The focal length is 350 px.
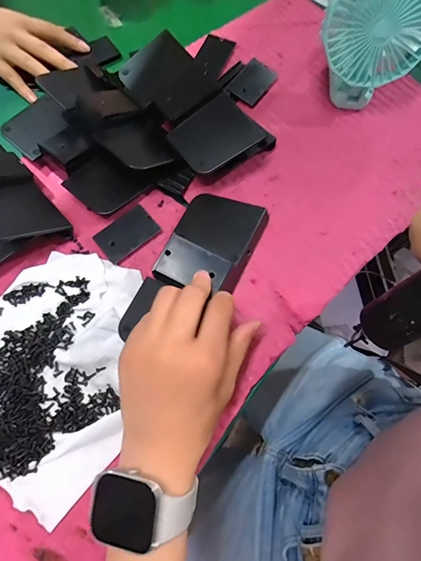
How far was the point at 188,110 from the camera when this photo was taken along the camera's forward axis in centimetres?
32.8

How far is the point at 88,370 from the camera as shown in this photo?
0.985 feet

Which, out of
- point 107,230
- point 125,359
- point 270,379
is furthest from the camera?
point 270,379

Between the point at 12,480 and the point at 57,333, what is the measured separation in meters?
0.111

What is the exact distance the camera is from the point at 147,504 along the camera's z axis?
0.214 m

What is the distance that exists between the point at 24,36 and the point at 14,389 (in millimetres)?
367

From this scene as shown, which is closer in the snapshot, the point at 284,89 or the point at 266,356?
the point at 266,356

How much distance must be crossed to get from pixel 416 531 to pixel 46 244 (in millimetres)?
361

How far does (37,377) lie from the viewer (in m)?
0.298

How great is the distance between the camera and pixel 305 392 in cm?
49.5

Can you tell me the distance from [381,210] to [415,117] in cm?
12.3

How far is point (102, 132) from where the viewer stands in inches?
12.52

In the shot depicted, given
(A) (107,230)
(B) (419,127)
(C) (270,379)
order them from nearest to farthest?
(A) (107,230), (B) (419,127), (C) (270,379)

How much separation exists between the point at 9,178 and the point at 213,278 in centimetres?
20.9

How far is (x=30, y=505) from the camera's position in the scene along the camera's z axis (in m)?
0.273

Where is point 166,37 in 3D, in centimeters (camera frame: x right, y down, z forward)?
(-4.6, -25.1, 35.4)

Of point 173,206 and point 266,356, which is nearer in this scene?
point 266,356

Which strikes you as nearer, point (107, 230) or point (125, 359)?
point (125, 359)

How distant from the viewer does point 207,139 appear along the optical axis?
1.068 feet

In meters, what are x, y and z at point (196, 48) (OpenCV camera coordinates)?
(-0.016, -0.275, 0.407)

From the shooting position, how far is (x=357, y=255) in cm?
33.4

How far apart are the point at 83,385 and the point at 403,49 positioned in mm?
414

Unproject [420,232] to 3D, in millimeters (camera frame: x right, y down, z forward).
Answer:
(110, -25, 182)
